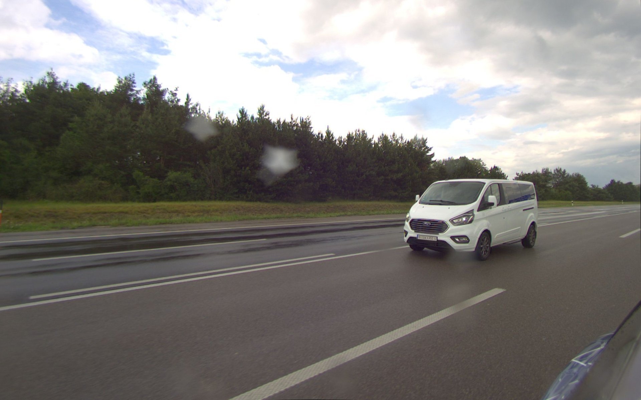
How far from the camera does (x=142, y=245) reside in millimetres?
9495

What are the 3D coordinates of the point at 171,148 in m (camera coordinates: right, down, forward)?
(-11.98, -3.79, 27.43)

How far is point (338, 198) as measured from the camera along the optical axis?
36.8 m

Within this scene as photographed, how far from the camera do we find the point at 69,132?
1204 inches

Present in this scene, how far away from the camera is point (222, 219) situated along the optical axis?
1808 centimetres

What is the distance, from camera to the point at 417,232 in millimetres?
8662

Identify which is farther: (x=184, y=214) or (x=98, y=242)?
(x=184, y=214)

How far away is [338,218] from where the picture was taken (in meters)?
20.6

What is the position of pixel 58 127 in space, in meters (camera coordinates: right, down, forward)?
(-24.66, -6.36, 31.75)

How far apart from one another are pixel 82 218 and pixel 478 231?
1892 cm

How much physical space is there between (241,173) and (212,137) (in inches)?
298

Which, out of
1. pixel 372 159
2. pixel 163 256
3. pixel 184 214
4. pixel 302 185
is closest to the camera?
pixel 163 256

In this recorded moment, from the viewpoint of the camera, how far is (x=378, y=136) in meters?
41.9

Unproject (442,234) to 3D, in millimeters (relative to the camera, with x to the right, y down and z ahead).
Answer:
(3069, 893, 8039)

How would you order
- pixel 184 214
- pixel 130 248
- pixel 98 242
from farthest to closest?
pixel 184 214
pixel 98 242
pixel 130 248

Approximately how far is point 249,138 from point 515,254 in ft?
75.1

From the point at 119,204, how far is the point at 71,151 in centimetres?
856

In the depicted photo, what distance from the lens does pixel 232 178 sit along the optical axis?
27236 millimetres

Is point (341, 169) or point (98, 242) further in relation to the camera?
point (341, 169)

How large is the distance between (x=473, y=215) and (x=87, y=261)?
870cm

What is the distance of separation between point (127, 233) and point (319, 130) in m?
26.8

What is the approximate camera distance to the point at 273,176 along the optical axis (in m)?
27.8

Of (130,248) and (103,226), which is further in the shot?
(103,226)
